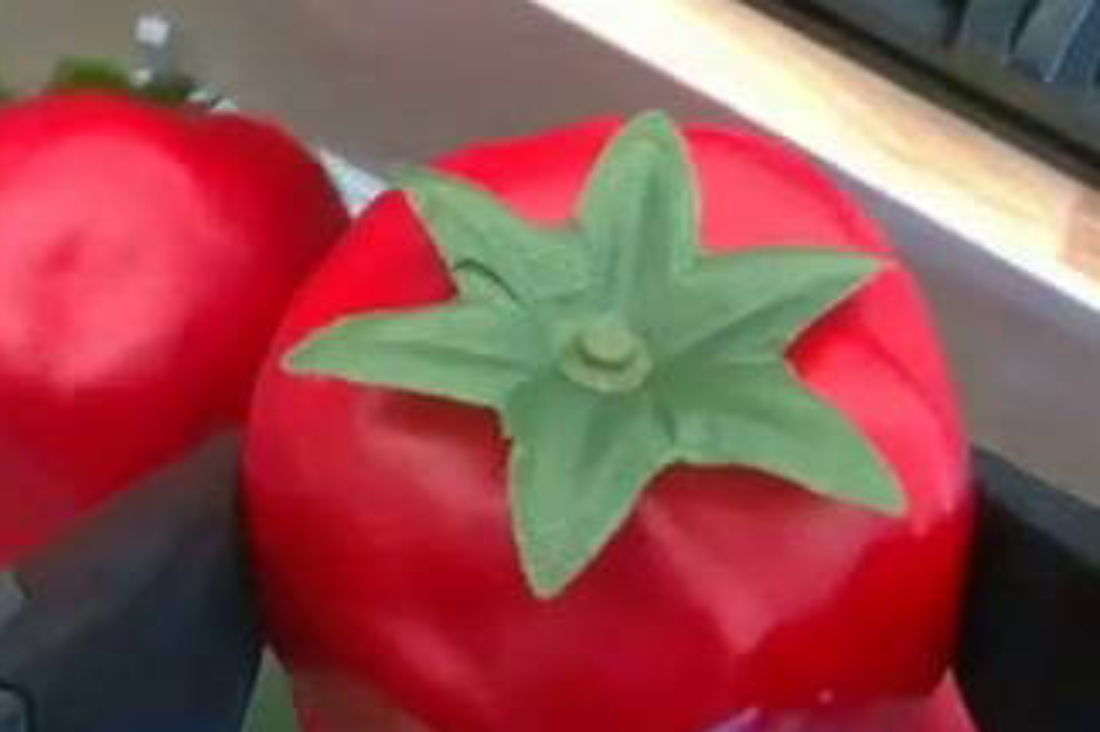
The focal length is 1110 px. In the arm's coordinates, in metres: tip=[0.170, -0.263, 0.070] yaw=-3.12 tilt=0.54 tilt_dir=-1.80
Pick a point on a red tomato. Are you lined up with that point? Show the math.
Red tomato: pixel (594, 522)
Spot straight below the gripper: (626, 480)
Gap right in the image: about -0.010 m
Gap up in the image: about -0.003 m
Image right, in the arm's axes = (cos(yaw), sin(yaw)) = (cos(-3.12), sin(-3.12)) = (-1.000, -0.022)
Image up, in the arm's axes = (-sin(yaw), cos(yaw)) = (0.022, -1.000)
Move = gap right * image right + gap up * image up = -0.010 * (-1.000, -0.022) + (-0.003) * (0.022, -1.000) = (0.010, 0.003) m
New position = tip + move = (0.170, -0.263) + (0.010, 0.003) = (0.180, -0.260) m
Length of the move = sqrt(0.010^2 + 0.003^2) = 0.010 m
Lined up (within 0.02 m)? 0.010 < 0.02, so yes
